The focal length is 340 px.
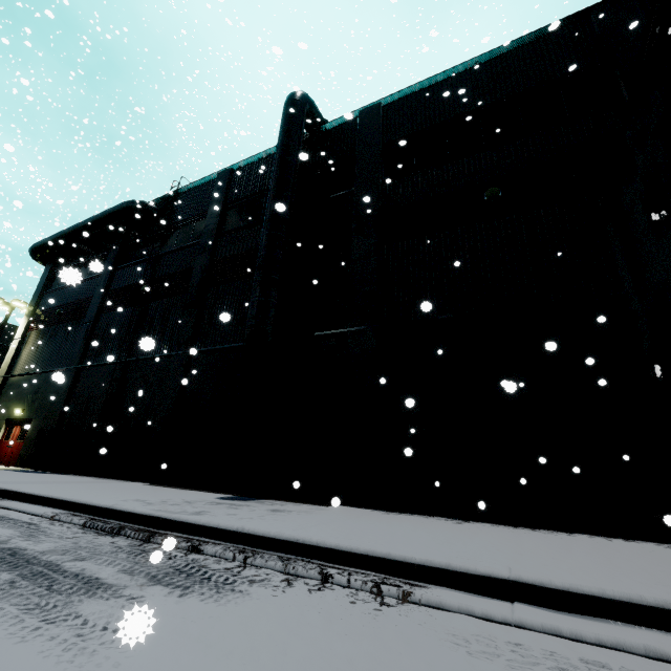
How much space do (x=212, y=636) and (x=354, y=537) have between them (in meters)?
2.74

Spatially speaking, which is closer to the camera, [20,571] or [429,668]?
[429,668]

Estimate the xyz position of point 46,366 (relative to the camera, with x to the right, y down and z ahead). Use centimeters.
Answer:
(-1625, 174, 1888)

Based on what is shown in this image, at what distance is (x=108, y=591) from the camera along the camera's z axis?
2.96m

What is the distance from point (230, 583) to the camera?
3367 mm

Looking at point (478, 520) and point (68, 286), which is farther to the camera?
point (68, 286)

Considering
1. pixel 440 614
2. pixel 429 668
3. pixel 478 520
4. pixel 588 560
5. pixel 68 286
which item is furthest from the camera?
pixel 68 286

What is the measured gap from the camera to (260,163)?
16.4 meters

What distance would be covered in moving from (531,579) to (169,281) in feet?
56.5

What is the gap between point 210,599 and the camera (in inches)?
116

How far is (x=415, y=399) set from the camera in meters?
8.92

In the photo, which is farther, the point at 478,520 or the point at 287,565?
the point at 478,520

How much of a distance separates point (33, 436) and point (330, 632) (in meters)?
21.1

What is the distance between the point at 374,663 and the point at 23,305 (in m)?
29.4

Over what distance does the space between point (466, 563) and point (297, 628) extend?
6.23 feet

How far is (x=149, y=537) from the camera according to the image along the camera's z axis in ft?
15.9

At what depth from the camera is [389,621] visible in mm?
2758

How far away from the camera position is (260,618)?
2.64m

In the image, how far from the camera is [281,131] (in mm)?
13070

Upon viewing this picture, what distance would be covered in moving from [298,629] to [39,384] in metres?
22.7

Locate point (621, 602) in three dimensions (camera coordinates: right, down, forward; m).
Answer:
(2.41, 2.25, 2.83)

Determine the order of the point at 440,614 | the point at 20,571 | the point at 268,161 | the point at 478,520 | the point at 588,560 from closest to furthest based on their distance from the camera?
the point at 440,614, the point at 20,571, the point at 588,560, the point at 478,520, the point at 268,161

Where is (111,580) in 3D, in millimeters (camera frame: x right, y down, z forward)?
(-2167, 2370, 3248)
